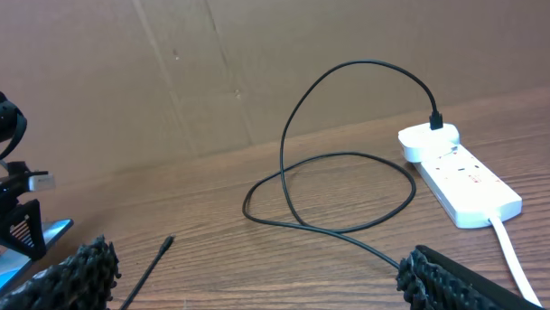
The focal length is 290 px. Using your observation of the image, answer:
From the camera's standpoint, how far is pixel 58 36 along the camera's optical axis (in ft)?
1.981

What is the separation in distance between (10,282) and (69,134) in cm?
44.2

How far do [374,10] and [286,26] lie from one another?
15.7cm

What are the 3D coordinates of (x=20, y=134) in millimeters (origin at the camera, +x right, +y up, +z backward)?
(-362, 30, -403)

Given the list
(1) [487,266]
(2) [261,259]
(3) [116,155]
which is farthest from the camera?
(3) [116,155]

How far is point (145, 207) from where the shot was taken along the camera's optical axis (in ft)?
1.773

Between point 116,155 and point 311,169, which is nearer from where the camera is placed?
point 311,169

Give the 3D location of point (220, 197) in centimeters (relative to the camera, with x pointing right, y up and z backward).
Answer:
(-9.2, -7.2, -49.6)

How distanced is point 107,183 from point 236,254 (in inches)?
19.25

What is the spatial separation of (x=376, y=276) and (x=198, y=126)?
494 mm

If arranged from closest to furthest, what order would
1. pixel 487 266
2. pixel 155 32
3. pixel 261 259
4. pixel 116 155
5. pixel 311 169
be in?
pixel 487 266 → pixel 261 259 → pixel 311 169 → pixel 155 32 → pixel 116 155

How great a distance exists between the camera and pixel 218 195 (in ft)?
1.656

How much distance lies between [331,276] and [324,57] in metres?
0.407

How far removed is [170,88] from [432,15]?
523 millimetres

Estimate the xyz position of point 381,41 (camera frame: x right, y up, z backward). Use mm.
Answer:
(195, 209, -538)

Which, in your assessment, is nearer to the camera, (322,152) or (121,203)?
(322,152)

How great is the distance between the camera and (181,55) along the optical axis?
0.592 meters

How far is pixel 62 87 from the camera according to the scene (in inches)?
25.75

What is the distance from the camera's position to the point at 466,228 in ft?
1.011

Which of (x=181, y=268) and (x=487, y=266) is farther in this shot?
(x=181, y=268)

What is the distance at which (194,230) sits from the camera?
435 mm

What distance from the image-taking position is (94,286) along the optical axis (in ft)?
0.263

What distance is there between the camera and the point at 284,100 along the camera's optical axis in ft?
1.998
